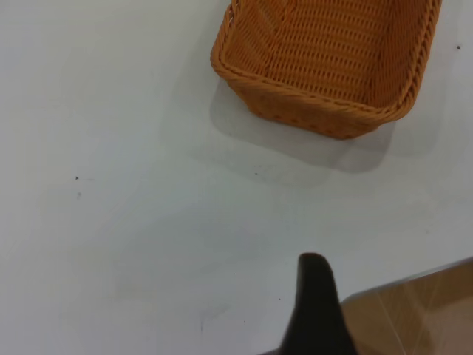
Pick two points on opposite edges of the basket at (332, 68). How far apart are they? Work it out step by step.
Physical size ≈ 19.7 cm
Edges: (214, 69), (423, 69)
Apparent size = 423 - 214 = 209 px
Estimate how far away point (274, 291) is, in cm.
42.4
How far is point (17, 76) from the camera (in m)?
0.558
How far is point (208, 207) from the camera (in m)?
0.467
